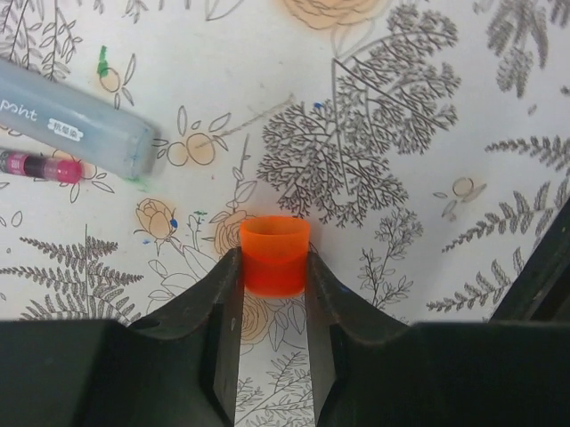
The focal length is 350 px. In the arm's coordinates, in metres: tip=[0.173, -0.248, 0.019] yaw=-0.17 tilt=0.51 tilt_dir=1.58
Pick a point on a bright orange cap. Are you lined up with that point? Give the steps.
Bright orange cap: pixel (273, 240)
Where the gripper would land: (274, 258)
Gap right in the image ≈ 0.001 m
Gap up in the image ≈ 0.015 m
Image right, in the arm's axes = (cos(yaw), sin(yaw)) = (cos(-0.17), sin(-0.17)) = (0.986, -0.169)
Image up, in the arm's axes = (-sin(yaw), cos(yaw)) = (0.169, 0.986)
Move = gap right · image right + gap up · image up = 0.001 · (0.986, -0.169) + 0.015 · (0.169, 0.986) = (0.004, 0.015) m
Goal = tip + move = (0.173, -0.248) + (0.004, 0.015) = (0.177, -0.233) m
Length of the move = √(0.004² + 0.015²) = 0.016 m
Lined up (within 0.02 m)? 0.016 < 0.02, so yes
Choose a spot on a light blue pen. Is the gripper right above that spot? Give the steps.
Light blue pen: pixel (66, 119)
Where the gripper would land: (274, 258)
Gap right in the image ≈ -0.073 m
Gap up in the image ≈ 0.059 m
Image right, in the arm's axes = (cos(yaw), sin(yaw)) = (cos(-0.17), sin(-0.17)) = (0.986, -0.169)
Image up, in the arm's axes = (-sin(yaw), cos(yaw)) = (0.169, 0.986)
Move = gap right · image right + gap up · image up = -0.073 · (0.986, -0.169) + 0.059 · (0.169, 0.986) = (-0.062, 0.071) m
Goal = tip + move = (0.173, -0.248) + (-0.062, 0.071) = (0.111, -0.177) m
Length of the move = √((-0.062)² + 0.071²) = 0.094 m
Lined up (within 0.02 m)? 0.094 ≥ 0.02, so no
